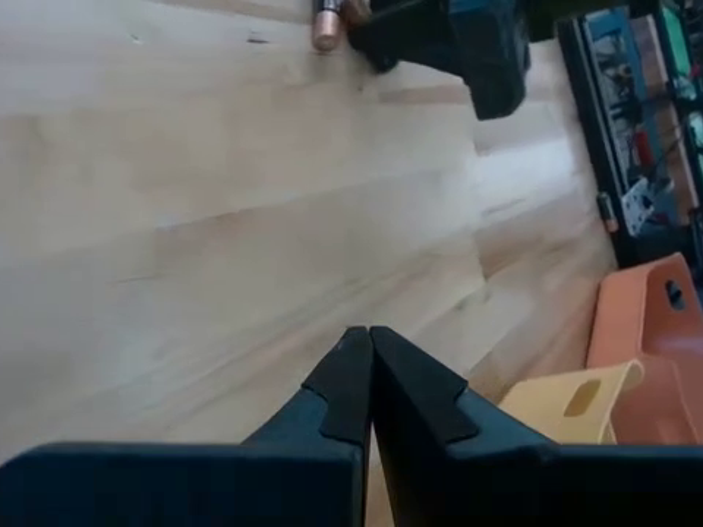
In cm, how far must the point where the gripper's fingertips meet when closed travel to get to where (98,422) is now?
9.6

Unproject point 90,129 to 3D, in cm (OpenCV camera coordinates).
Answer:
(-8.9, -4.6, 15.7)

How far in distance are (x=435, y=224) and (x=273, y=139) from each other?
13.6 cm

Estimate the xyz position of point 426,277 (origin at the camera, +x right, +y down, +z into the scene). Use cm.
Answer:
(4.6, 0.9, 29.6)

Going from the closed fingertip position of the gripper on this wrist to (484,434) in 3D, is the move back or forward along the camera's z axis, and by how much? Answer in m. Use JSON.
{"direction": "back", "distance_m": 0.049}

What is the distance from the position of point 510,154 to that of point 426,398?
0.399 meters

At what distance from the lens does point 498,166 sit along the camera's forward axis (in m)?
0.405

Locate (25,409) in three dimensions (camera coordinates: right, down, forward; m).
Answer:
(-0.094, 0.042, 0.131)

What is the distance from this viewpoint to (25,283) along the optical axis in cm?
13.6

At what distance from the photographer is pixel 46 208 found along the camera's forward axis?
5.65 inches

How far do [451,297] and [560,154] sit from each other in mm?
315

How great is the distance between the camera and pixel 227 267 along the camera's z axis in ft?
0.622

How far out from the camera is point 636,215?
0.661 meters

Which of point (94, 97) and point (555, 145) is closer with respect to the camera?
point (94, 97)

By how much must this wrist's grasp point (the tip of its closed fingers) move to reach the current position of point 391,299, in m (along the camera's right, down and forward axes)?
(0.017, 0.000, 0.156)

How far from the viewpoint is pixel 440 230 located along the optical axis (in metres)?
0.316

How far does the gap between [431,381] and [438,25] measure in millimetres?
222

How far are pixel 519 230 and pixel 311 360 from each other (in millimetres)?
268

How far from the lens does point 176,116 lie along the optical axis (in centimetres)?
18.3

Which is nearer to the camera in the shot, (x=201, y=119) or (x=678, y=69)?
(x=201, y=119)

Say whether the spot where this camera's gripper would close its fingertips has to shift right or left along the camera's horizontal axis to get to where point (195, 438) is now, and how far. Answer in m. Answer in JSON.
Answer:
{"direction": "left", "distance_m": 0.061}

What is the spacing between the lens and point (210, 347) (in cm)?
17.8

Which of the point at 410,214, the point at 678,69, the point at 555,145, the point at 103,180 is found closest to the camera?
the point at 103,180

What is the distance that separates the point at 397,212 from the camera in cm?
28.4

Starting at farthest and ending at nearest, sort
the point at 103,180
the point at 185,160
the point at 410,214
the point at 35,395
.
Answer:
1. the point at 410,214
2. the point at 185,160
3. the point at 103,180
4. the point at 35,395

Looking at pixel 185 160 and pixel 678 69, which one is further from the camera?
pixel 678 69

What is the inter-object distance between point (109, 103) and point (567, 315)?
43.8 centimetres
